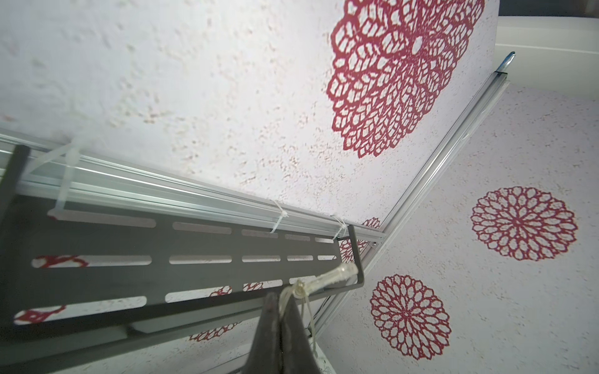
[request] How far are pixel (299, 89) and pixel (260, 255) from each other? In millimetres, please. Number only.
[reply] 208
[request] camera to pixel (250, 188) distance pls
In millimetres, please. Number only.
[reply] 295
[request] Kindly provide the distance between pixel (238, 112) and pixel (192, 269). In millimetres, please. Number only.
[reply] 163
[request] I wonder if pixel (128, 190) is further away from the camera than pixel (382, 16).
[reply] no
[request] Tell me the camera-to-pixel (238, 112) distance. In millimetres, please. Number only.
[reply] 234
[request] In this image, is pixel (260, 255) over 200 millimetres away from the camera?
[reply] yes
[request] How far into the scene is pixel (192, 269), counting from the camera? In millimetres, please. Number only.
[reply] 215
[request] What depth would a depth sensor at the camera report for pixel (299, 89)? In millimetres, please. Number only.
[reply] 257
